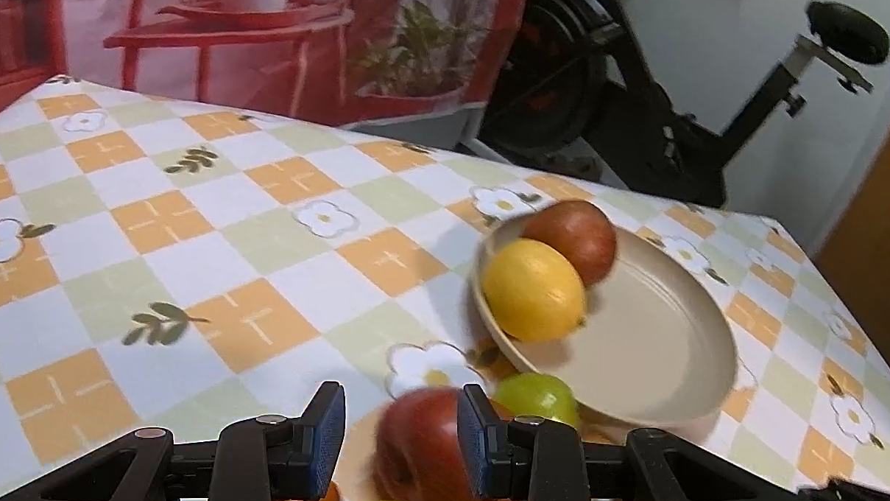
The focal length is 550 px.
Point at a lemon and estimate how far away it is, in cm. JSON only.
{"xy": [534, 291], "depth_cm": 29.8}
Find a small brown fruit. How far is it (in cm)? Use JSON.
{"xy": [575, 228], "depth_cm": 33.4}
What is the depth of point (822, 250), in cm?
72.6
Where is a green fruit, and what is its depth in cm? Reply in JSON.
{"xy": [525, 394], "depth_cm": 24.6}
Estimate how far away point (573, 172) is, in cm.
153.6
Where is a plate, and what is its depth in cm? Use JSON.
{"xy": [652, 358], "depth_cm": 33.8}
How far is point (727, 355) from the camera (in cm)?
32.5
